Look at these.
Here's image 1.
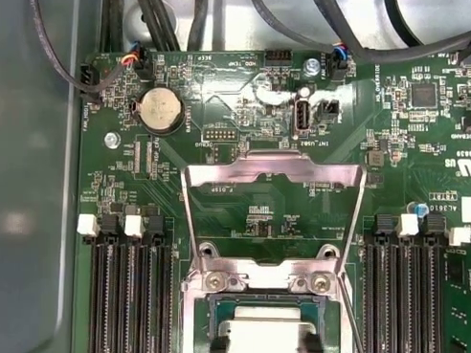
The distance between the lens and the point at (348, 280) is 17 centimetres.
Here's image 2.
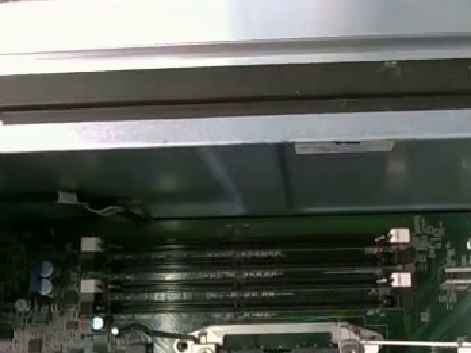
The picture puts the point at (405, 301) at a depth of 24 centimetres.
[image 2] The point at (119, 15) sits 34 centimetres from the camera.
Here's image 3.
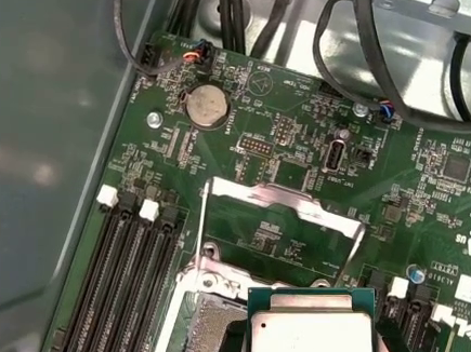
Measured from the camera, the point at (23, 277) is 19 centimetres away.
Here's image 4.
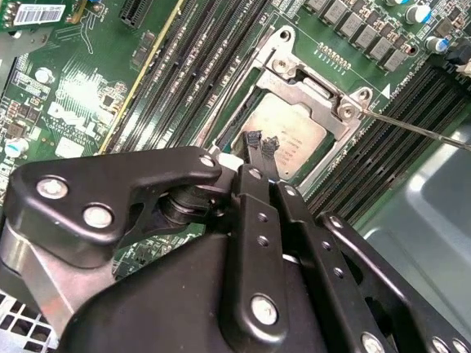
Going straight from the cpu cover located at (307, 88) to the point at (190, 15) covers 7 centimetres.
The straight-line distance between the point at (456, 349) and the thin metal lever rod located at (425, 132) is 9 centimetres.
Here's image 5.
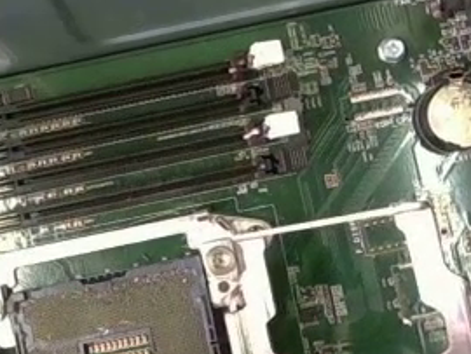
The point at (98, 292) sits 20 centimetres from the camera.
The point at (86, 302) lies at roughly 20 centimetres from the camera.
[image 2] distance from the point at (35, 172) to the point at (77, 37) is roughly 16 centimetres
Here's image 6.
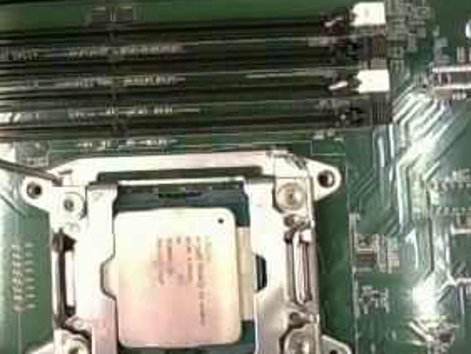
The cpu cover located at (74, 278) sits 20 centimetres from the camera.
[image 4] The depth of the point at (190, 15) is 15 centimetres.
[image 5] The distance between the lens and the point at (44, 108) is 21 centimetres.
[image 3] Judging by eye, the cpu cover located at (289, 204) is 20 centimetres from the camera.
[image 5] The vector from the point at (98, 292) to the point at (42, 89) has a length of 6 centimetres.
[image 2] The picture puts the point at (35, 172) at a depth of 20 centimetres.
